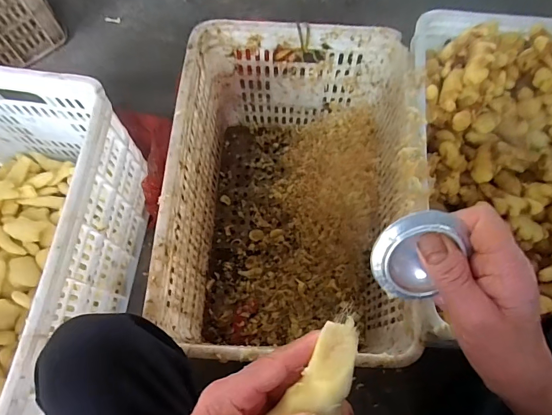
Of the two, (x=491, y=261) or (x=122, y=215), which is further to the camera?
(x=122, y=215)

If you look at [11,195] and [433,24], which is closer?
[433,24]

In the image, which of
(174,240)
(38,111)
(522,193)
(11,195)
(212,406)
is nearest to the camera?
(212,406)

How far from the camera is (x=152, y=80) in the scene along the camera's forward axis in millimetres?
977

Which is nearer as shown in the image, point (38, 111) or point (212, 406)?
point (212, 406)

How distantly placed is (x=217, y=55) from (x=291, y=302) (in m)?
0.471

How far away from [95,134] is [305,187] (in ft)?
1.330

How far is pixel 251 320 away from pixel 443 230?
55.6 cm

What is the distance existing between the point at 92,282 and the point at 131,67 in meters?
0.600

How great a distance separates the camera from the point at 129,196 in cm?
73.2

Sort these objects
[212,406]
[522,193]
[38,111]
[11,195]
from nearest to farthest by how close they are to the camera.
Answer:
1. [212,406]
2. [522,193]
3. [38,111]
4. [11,195]

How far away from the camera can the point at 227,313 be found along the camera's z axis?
2.400ft

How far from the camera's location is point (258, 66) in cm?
70.8

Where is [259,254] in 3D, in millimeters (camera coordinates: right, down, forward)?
(-34, 98, 770)

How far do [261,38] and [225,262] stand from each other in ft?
1.355

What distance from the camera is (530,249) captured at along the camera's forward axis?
605 mm

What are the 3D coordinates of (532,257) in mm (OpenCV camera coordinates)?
(416, 81, 605)

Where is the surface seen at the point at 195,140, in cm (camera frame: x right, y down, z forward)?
(-13.6, -11.0, 64.8)

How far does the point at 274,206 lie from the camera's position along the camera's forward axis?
31.84 inches

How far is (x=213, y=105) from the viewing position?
75.5 cm

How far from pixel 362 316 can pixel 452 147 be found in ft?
1.116

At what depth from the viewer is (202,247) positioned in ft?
2.366

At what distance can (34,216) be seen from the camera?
775 mm
